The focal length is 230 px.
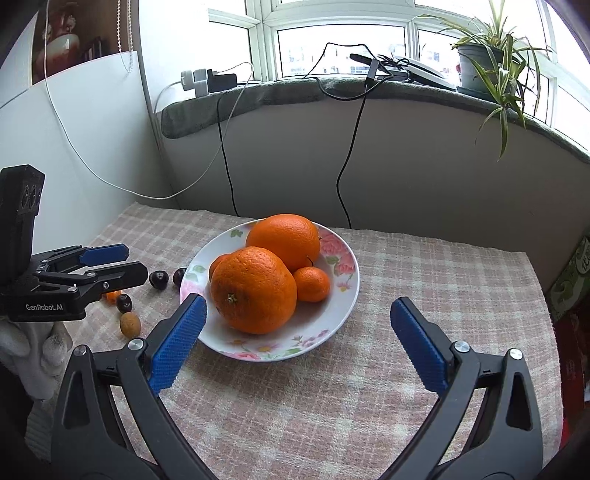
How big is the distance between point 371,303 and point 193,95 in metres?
0.564

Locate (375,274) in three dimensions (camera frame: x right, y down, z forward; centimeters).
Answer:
(8.8, 4.6, 24.1)

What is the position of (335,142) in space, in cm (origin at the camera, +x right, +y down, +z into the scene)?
(6.5, -15.3, 35.9)

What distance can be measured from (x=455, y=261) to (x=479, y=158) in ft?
0.662

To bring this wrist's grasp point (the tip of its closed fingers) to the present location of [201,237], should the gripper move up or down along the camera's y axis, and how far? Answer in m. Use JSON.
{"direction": "up", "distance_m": 0.030}

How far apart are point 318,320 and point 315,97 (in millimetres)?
328

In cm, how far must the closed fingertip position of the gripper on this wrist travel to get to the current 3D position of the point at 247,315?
5.3

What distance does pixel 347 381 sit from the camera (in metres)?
0.154

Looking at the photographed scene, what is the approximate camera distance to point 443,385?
0.167 feet

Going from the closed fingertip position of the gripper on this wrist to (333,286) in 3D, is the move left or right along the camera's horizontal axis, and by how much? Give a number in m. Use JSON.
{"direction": "right", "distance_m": 0.034}

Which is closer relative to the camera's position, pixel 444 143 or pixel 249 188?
pixel 444 143

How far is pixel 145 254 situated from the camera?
304mm

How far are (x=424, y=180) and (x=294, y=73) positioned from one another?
99.7 cm

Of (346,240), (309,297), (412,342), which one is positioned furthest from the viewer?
(346,240)

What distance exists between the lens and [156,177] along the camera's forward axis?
0.527 metres

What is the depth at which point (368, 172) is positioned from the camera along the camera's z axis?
0.370 metres

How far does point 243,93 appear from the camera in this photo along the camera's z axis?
1.168ft

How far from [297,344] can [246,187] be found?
370 millimetres

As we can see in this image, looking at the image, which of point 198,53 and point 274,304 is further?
point 198,53

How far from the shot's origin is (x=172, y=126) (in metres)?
0.446

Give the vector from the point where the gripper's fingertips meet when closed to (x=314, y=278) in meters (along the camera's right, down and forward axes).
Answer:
(0.014, 0.003, 0.067)

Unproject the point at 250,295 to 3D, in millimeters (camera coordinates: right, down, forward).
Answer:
(-33, 45, 157)

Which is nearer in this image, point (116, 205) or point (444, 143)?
point (444, 143)

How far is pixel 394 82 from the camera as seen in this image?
272mm

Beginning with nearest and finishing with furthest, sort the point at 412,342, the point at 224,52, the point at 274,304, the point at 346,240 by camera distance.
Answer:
the point at 412,342, the point at 274,304, the point at 346,240, the point at 224,52

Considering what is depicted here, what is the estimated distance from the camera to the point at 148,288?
250 millimetres

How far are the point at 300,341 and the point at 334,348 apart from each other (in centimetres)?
3.9
